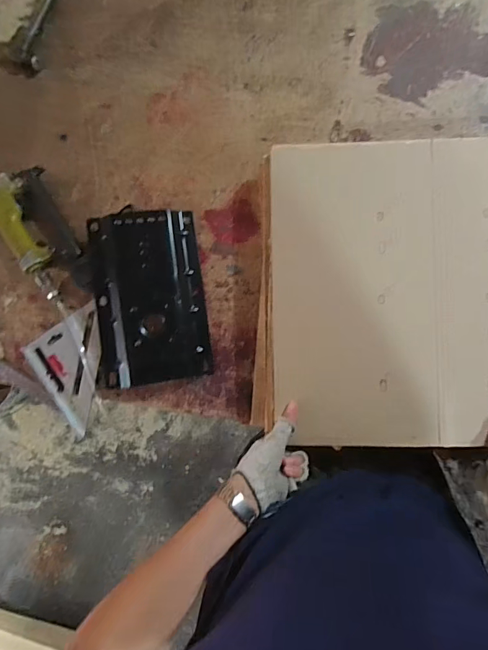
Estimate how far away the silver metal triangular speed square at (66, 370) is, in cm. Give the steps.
Endpoints: (82, 306), (82, 437)
Physical size ≈ 21.8 cm
Apparent size = 437 - 306 = 131 px
Focal length ≈ 390 px
Depth = focal length × physical size / apparent size = 390 × 21.8 / 131 = 64.9 cm
